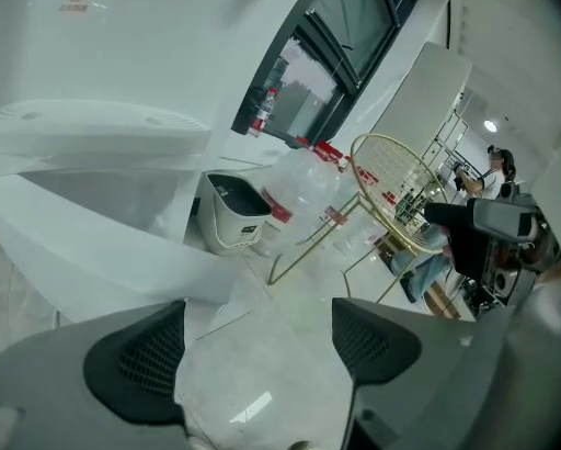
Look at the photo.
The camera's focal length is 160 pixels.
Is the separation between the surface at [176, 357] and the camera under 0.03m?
no
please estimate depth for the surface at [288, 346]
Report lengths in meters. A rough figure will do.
0.48m
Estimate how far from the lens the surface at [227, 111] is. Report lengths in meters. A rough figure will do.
0.17m
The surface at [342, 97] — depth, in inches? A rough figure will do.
48in
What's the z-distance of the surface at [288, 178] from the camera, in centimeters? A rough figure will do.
58cm
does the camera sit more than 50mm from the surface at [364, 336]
yes
